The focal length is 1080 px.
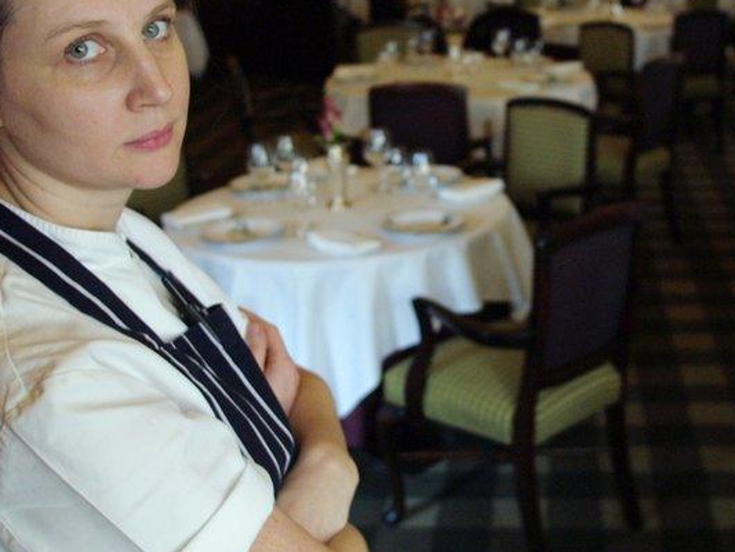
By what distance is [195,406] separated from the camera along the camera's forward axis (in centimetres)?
102

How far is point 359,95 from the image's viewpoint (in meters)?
6.16

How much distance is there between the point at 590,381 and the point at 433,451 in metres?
0.56

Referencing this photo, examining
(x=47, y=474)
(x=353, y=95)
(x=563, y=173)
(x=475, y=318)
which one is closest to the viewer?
(x=47, y=474)

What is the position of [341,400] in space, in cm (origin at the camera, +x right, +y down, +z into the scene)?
(-8, 38, 339)

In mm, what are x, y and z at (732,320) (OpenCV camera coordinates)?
(1687, 210, 4882)

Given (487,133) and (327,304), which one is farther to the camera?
(487,133)

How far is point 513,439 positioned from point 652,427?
116cm

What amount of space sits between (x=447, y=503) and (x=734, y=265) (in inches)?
108

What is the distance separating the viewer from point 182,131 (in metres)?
1.09

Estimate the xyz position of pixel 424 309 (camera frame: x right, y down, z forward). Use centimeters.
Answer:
(17, 10, 318)

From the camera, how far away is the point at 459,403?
3108 mm

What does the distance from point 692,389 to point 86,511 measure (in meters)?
3.67

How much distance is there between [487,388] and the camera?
122 inches

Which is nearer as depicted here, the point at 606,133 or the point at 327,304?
the point at 327,304

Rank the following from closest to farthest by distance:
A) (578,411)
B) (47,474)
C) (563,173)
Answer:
(47,474)
(578,411)
(563,173)

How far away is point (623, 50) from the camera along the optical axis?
7326 millimetres

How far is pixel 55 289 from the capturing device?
1.00 meters

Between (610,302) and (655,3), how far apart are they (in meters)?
7.64

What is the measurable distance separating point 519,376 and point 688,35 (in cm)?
536

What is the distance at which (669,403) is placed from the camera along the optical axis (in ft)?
13.6

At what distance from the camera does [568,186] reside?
4.70 metres

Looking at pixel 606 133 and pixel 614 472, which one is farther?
pixel 606 133
